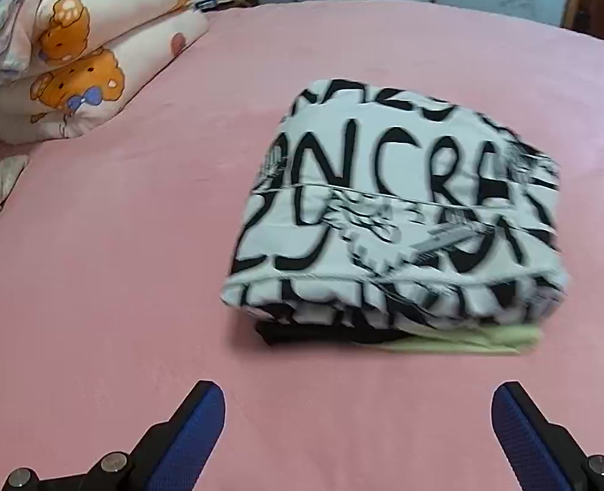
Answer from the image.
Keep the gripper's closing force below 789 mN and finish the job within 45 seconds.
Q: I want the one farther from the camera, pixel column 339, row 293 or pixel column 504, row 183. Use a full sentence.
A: Comparing pixel column 339, row 293 with pixel column 504, row 183, the object at greater depth is pixel column 504, row 183.
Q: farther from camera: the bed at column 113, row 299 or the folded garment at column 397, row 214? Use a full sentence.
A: As for the bed at column 113, row 299 and the folded garment at column 397, row 214, the farther away is the bed.
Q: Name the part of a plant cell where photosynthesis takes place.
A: The chloroplast
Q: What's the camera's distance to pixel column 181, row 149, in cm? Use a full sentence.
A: Seen from the camera, pixel column 181, row 149 lies at a depth of 62.8 cm.
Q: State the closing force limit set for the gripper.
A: The gripper's closing force must stay below 789 mN.
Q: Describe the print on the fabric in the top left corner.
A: It has cartoon bears in orange-brown on a pale background.
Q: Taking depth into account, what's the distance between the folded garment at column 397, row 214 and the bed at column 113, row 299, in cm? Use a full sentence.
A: A straight line from the folded garment at column 397, row 214 to the bed at column 113, row 299 would be 37.1 cm long.
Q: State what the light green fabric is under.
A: The light green fabric is under the folded white cloth with black lettering.
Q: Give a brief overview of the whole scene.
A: A folded white cloth item with bold black lettering sits on a wide pink surface that looks like a bed. Black and light green fabric shows at its lower edge, and pale printed bedding is piled in the top left corner. Two dark gripper fingers reach in from the bottom of the view.
